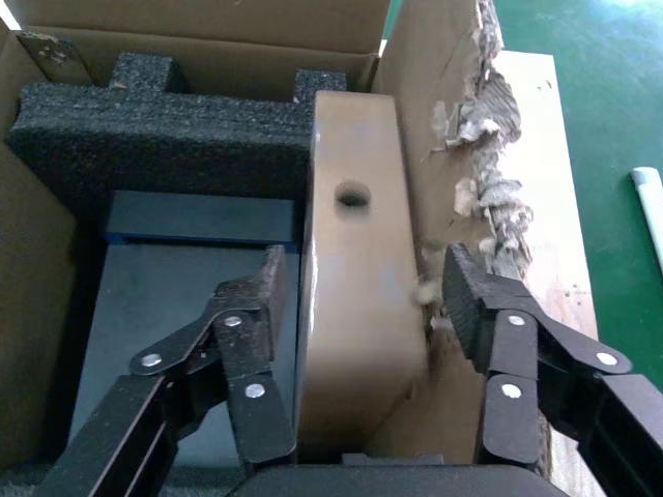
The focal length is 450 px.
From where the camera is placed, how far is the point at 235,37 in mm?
348

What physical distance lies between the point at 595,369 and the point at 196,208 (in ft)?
1.096

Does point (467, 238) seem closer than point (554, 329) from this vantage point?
No

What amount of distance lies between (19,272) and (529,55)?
3.951 ft

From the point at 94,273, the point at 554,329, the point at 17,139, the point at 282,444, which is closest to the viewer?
the point at 282,444

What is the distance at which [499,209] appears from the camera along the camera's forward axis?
159mm

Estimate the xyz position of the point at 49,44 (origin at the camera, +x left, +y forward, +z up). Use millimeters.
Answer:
(216, 347, 156)

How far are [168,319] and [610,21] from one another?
159.5 cm

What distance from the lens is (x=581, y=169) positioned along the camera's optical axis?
1183mm

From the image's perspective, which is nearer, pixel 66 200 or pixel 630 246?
pixel 66 200

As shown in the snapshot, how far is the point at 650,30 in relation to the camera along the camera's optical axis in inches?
53.98

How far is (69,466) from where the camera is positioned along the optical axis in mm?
75

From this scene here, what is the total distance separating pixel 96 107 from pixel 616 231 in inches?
47.82

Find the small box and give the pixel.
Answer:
[356, 299]

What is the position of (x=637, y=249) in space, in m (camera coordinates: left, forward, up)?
(-0.781, 1.129, -0.001)

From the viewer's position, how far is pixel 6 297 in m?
0.338

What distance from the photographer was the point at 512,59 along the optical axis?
113.1 centimetres

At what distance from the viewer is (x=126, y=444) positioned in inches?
3.21
